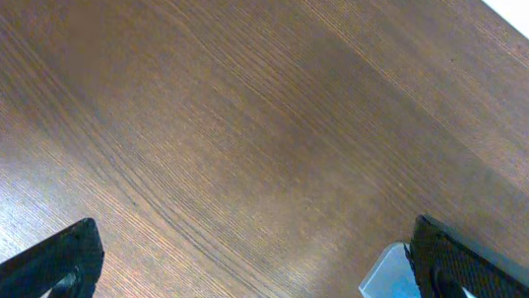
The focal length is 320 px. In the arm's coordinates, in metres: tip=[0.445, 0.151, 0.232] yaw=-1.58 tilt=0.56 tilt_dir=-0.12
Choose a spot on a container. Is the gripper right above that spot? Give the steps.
Container: at (387, 273)
Where the gripper would land: (241, 175)
Error right in the picture ≈ 0.154 m
Error up in the picture ≈ -0.101 m
Picture right, in the arm's axes = (cos(yaw), sin(yaw)) = (cos(-1.58), sin(-1.58)) = (-0.009, -1.000)
Picture up, in the arm's axes = (-sin(yaw), cos(yaw)) = (1.000, -0.009)
Move = error right * picture right + error up * picture up = 0.154 * (-0.009, -1.000) + (-0.101) * (1.000, -0.009) = (-0.102, -0.153) m
Goal = tip + move = (0.445, 0.151) + (-0.102, -0.153) = (0.343, -0.002) m
Length of the move = sqrt((-0.102)^2 + (-0.153)^2) = 0.184 m
Lined up (within 0.02 m)? 0.184 >= 0.02, so no
